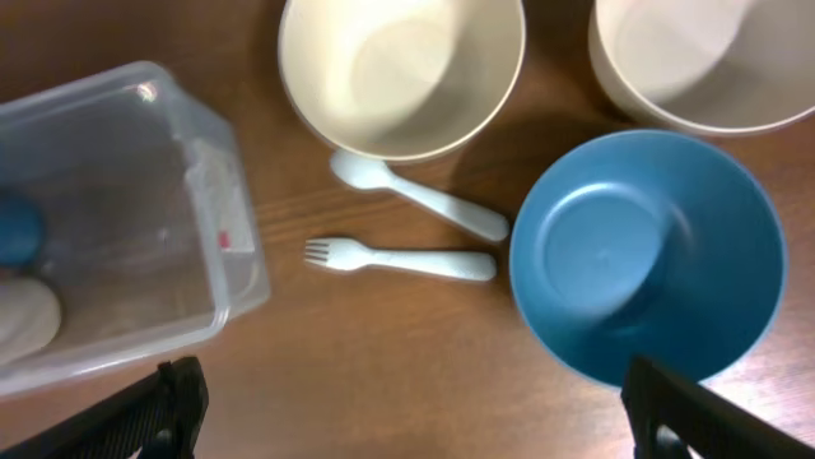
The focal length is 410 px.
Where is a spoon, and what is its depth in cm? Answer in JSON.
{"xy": [363, 172], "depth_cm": 34.5}
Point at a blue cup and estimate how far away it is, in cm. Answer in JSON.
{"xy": [650, 250], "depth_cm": 31.9}
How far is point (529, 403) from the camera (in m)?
0.330
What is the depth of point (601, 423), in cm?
32.2
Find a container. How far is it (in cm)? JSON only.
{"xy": [120, 152], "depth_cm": 37.7}
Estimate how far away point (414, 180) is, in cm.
34.6
